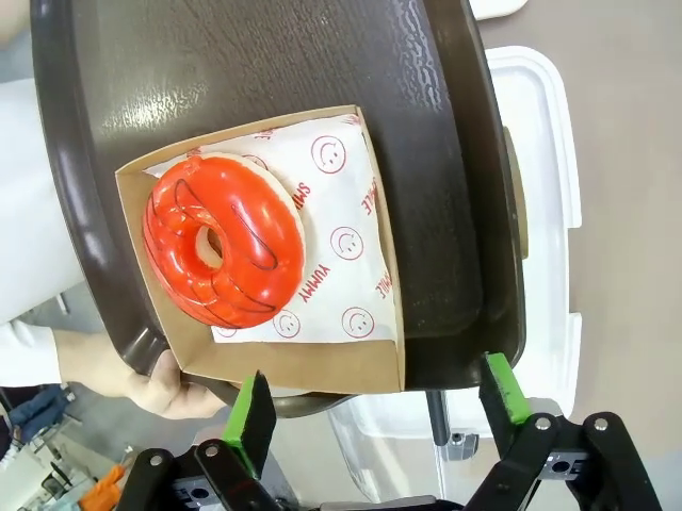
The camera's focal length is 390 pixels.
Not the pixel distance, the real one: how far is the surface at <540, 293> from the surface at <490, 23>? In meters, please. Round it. 0.29 meters.
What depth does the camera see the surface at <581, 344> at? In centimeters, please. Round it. 39 centimeters.
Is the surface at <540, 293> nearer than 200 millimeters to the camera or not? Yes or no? No.
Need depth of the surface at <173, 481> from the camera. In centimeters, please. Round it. 9 centimeters.
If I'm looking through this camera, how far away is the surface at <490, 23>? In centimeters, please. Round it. 30 centimeters.
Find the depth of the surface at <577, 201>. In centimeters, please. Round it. 32 centimeters.
